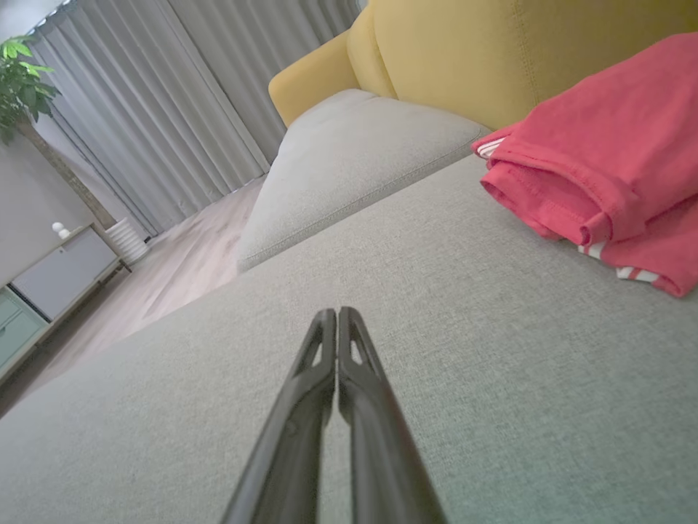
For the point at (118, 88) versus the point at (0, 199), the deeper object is the point at (118, 88).
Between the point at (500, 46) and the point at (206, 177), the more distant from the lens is the point at (206, 177).
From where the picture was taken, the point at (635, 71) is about 9.6 inches away.
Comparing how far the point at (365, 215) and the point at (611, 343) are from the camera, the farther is the point at (365, 215).
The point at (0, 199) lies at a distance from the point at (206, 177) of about 64.9 inches.
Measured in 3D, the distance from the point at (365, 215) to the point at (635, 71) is 10.7 inches.
